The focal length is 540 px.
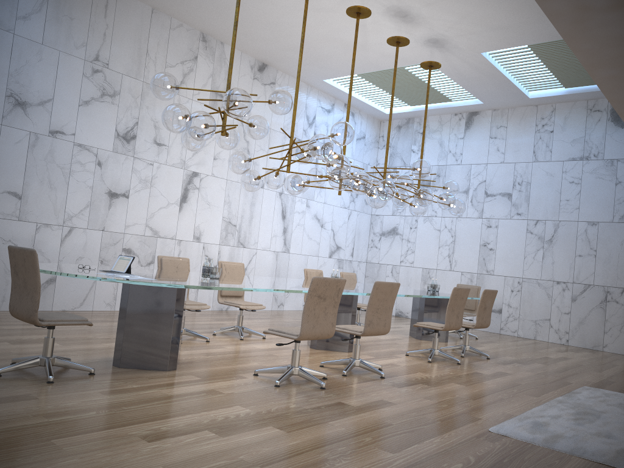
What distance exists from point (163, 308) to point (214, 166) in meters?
5.55

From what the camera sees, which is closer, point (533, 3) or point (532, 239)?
point (533, 3)

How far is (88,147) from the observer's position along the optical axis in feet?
26.9

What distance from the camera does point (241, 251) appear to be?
1068 cm

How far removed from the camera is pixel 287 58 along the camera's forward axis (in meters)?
10.5

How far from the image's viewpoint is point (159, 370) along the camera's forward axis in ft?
15.9

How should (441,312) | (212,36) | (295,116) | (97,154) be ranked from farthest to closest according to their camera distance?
(212,36) → (441,312) → (97,154) → (295,116)

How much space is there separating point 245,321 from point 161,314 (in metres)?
4.31

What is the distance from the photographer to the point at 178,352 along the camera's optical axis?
16.3 feet

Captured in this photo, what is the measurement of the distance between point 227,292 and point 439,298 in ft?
12.3

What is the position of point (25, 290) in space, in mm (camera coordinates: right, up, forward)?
(-2207, -434, 4161)

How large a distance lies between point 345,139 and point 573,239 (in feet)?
22.8

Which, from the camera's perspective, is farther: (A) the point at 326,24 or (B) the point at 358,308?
(B) the point at 358,308

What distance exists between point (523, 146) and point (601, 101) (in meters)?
1.70

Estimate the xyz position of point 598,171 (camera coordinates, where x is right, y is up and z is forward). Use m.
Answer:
(5.71, 1.25, 10.78)

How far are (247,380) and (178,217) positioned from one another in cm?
524

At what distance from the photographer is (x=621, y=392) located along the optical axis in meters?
6.26

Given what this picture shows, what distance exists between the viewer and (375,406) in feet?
14.4

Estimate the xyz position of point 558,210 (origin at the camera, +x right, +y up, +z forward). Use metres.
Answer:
(5.10, 0.49, 11.18)

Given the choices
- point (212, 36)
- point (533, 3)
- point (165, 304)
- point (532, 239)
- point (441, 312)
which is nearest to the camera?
point (165, 304)

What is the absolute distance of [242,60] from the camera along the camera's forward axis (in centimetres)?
1046

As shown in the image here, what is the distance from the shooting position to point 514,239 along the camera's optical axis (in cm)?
1169

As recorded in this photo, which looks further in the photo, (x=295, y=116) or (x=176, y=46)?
(x=176, y=46)
